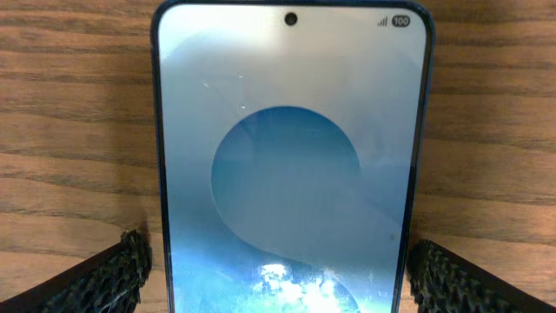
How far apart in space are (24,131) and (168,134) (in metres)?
0.048

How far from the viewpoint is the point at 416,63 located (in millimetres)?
80

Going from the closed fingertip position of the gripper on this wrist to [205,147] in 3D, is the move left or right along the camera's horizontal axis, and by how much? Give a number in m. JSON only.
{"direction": "left", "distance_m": 0.021}

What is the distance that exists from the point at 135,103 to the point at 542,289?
148mm

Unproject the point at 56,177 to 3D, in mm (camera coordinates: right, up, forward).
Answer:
(-73, -7, 91)

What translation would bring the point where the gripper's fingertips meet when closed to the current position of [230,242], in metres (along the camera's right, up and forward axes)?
(-0.015, 0.007, -0.007)

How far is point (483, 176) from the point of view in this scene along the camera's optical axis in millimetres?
88

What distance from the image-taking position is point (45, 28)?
82mm

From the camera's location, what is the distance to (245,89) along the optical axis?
0.260 feet

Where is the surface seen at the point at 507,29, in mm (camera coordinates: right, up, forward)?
(65, 36, 80)

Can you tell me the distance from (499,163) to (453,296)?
43 mm

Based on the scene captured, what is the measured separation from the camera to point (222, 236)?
0.290 ft

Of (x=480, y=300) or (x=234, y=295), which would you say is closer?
(x=480, y=300)

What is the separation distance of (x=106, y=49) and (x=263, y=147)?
2.16 inches

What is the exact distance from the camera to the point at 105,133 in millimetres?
88

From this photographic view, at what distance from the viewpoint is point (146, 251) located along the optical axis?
0.315 ft

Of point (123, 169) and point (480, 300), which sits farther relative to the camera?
point (123, 169)

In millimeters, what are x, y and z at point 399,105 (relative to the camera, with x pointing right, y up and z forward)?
(34, 15, 81)

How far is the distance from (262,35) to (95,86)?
0.053 m

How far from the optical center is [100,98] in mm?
86

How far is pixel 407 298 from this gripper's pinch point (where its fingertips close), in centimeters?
4.9

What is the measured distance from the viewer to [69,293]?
2.54 inches

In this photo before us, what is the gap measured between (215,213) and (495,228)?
0.091 m
